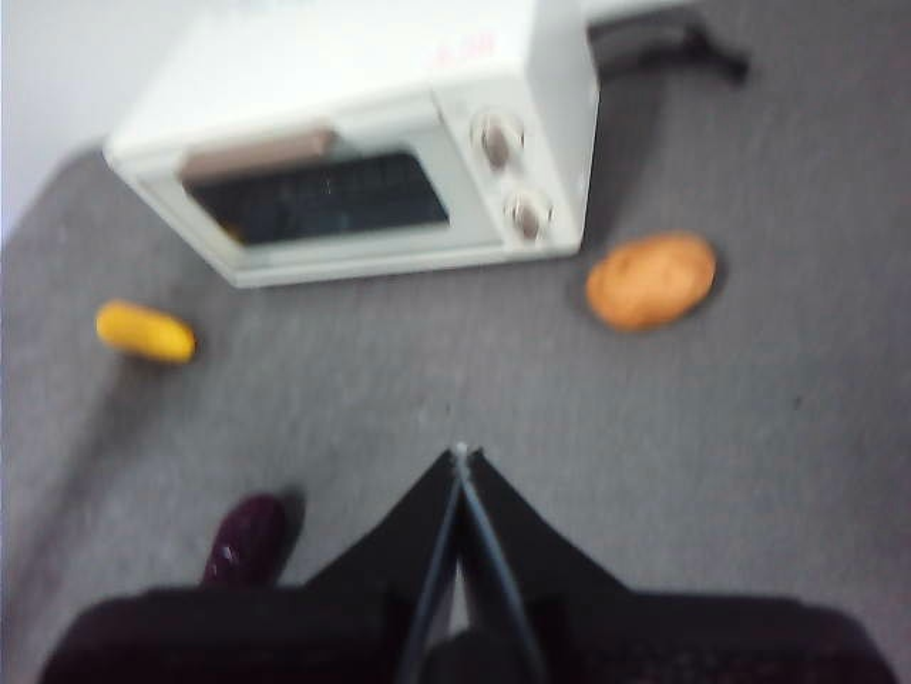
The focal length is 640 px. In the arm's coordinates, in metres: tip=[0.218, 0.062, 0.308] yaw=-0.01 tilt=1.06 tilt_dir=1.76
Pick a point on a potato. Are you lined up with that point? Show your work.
Potato: pixel (652, 281)
Where the gripper would land, going straight down: below the image
Error right in the image ≈ 0.057 m
Error up in the image ≈ 0.250 m
Image right, in the arm's axes = (cos(yaw), sin(yaw)) = (cos(-0.01), sin(-0.01)) = (1.000, -0.010)
Image up, in the arm's axes = (-sin(yaw), cos(yaw)) = (0.010, 1.000)
Move = error right × image right + error up × image up = 0.057 × (1.000, -0.010) + 0.250 × (0.010, 1.000) = (0.060, 0.249) m
Target = tip + move = (0.218, 0.062) + (0.060, 0.249) = (0.278, 0.311) m
Length of the move = √(0.060² + 0.249²) = 0.256 m
Lined up (within 0.02 m)? 0.256 ≥ 0.02, so no
